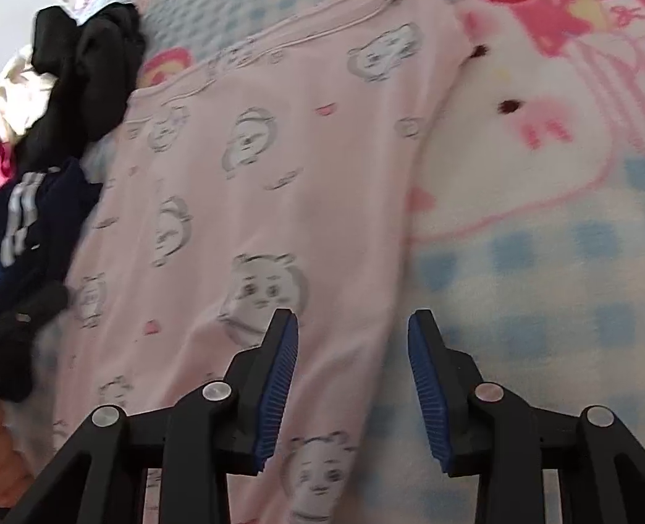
- Tell me the distance from the viewpoint to the bed at (629, 285).
- roughly 9.0 centimeters
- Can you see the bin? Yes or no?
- no
- Can you tell how far the surface at (191, 232) is from the camera?
- roughly 19.1 centimeters
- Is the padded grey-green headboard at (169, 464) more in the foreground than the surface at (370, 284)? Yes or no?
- I can't see the padded grey-green headboard here.
